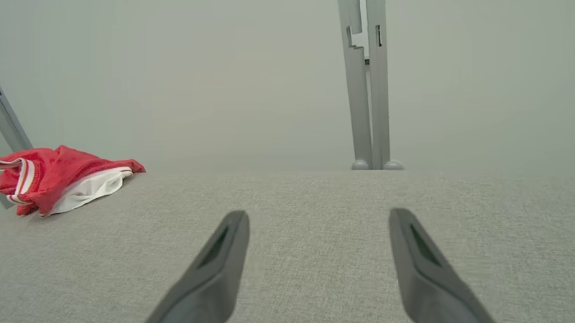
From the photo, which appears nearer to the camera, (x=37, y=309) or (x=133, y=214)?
(x=37, y=309)

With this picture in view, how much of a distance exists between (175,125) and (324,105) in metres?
0.380

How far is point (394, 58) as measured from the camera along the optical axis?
64.5cm

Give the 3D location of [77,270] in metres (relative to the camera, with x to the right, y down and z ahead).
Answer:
(-0.205, 0.107, 0.345)

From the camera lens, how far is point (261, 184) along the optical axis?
0.447 m

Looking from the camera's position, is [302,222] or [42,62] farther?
[42,62]

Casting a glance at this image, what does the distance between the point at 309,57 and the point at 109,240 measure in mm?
489

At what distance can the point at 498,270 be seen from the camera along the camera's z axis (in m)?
0.244

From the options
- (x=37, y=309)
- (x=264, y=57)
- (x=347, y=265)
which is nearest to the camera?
(x=347, y=265)

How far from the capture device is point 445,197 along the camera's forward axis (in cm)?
34.9

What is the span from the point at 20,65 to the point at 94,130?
0.245 metres

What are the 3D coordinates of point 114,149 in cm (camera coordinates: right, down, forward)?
(-47.1, -3.1, 99.6)

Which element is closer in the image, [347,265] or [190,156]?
[347,265]

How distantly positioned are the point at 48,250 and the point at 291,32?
533 millimetres

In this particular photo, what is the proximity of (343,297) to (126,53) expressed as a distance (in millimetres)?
798

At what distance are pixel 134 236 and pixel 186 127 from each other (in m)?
0.529

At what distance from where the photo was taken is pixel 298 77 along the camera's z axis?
72.9 cm

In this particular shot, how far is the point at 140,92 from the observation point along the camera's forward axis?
87.9cm

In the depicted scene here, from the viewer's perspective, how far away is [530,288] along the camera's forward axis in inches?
8.88

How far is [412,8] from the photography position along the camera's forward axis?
60.1cm

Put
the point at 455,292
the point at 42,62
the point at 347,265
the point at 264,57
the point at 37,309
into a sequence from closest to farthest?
1. the point at 455,292
2. the point at 347,265
3. the point at 37,309
4. the point at 264,57
5. the point at 42,62

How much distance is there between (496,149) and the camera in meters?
0.648

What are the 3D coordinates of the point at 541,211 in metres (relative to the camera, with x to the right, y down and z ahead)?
(0.227, 0.044, 0.302)
